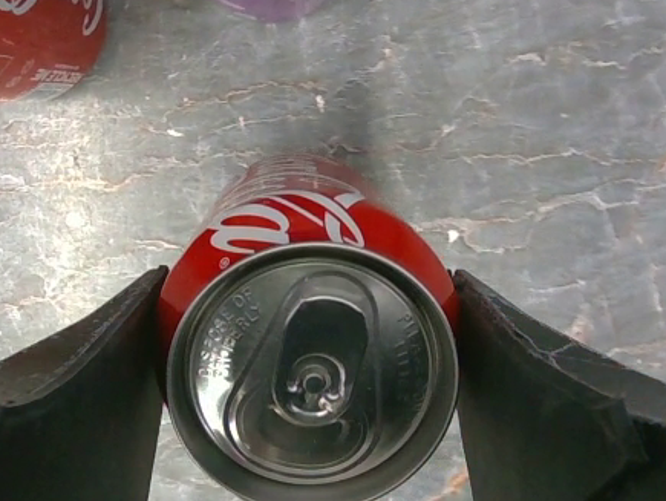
The point at 352,275 appears at a camera distance of 109 millimetres.
In camera coordinates, the point at 452,313 has a depth of 119 millimetres.
Relative to the camera, the point at 212,438 sits at a depth of 112 millimetres.
Subtracting the depth of the point at 527,6 from that of the point at 215,484 gives 44 millimetres.
